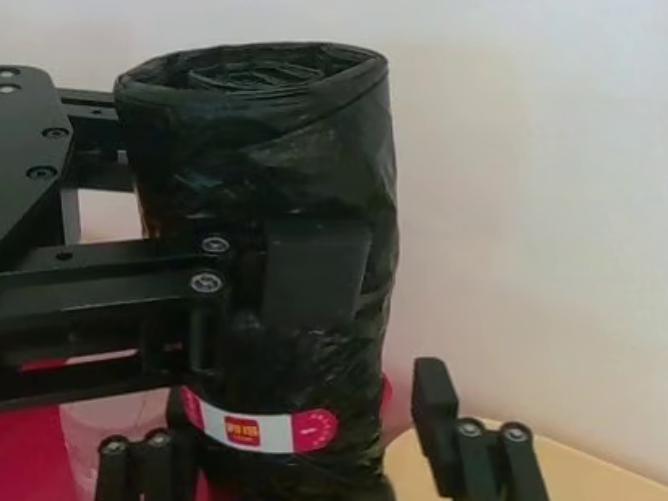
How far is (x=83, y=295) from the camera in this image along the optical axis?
8.7 centimetres

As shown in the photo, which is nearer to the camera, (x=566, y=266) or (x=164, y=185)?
(x=164, y=185)

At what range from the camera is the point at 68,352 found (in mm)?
90

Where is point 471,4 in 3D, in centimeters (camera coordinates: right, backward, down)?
(4.6, -21.7, -8.3)

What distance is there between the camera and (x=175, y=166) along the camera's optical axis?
0.099m

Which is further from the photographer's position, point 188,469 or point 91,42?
point 91,42

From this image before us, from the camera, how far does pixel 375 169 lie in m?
0.115

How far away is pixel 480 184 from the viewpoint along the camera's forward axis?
249mm

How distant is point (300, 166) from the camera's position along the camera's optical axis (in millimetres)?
98

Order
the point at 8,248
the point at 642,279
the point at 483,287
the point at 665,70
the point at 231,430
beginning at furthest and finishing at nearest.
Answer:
the point at 483,287 → the point at 642,279 → the point at 665,70 → the point at 231,430 → the point at 8,248

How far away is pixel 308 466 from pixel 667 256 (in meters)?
0.159

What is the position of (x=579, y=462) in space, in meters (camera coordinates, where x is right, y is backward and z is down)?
(0.100, -0.269, 0.087)

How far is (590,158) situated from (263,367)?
157mm

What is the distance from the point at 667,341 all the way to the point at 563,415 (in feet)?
0.196

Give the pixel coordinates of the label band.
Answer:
[260, 427]

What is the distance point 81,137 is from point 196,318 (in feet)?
0.171

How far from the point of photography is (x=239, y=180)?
0.099m

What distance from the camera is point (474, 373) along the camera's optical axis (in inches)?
11.69
